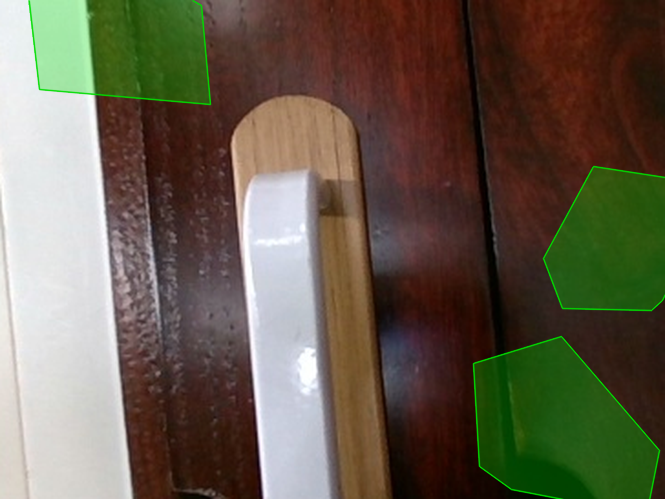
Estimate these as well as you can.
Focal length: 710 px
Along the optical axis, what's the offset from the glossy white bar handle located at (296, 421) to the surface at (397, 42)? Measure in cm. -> 4.2 centimetres.
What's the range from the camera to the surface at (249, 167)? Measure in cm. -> 16.9 centimetres.
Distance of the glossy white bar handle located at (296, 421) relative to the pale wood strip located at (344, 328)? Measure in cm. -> 3.3 centimetres.
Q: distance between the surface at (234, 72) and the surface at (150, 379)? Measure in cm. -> 7.9 centimetres.
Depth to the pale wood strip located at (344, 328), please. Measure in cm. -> 15.9 centimetres.
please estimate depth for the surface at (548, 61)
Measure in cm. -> 17.1 centimetres.
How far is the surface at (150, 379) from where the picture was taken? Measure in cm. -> 17.8 centimetres.
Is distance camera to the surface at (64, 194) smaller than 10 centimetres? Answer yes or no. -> No.
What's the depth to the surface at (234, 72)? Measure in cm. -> 17.8 centimetres.
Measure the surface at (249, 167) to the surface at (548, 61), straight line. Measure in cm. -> 7.6 centimetres.
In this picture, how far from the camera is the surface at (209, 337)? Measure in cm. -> 17.4 centimetres.
